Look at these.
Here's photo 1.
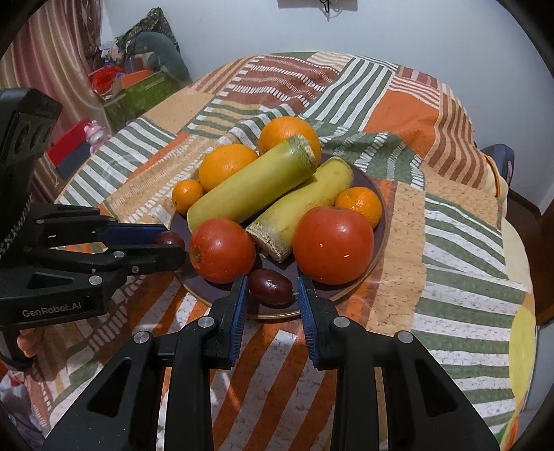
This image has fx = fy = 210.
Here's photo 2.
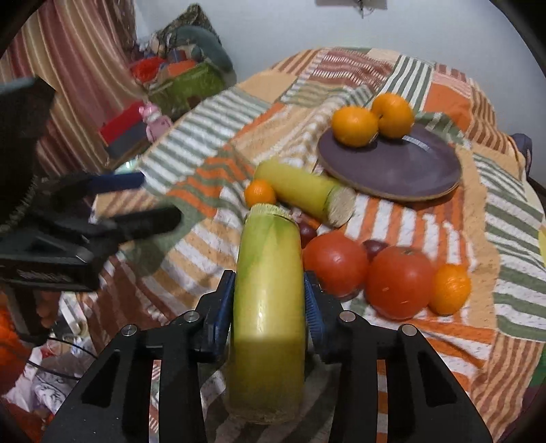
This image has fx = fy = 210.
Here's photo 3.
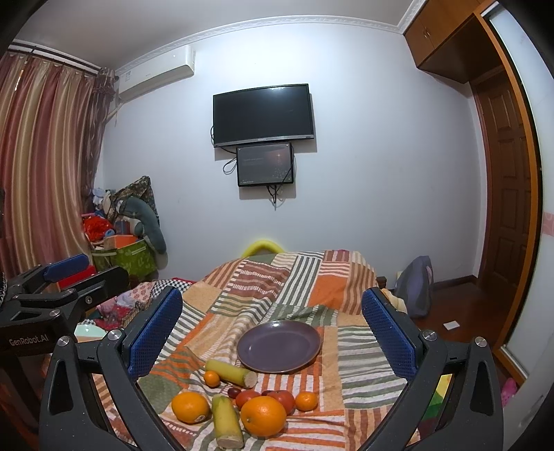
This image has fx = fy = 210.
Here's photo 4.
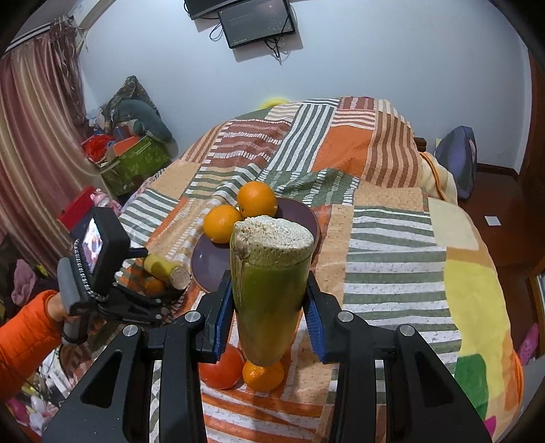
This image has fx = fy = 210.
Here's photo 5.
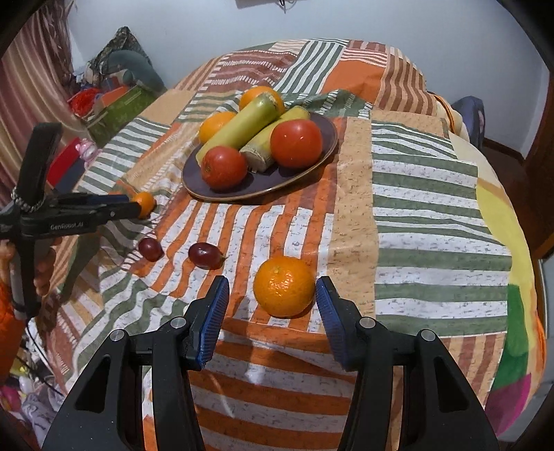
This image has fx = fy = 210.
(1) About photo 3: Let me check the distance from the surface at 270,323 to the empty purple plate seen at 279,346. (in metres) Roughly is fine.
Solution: 0.10 meters
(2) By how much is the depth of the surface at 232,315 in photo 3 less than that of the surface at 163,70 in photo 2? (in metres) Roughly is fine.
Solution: 0.39 meters
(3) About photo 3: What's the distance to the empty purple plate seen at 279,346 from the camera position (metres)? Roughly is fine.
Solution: 0.45 meters
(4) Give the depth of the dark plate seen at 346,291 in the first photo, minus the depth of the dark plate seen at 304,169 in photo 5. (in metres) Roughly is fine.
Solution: -0.07 meters
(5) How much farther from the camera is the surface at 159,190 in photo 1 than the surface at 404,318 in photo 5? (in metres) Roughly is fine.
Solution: 0.15 meters
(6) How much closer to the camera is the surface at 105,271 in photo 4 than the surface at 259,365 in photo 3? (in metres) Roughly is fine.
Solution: 0.22 meters
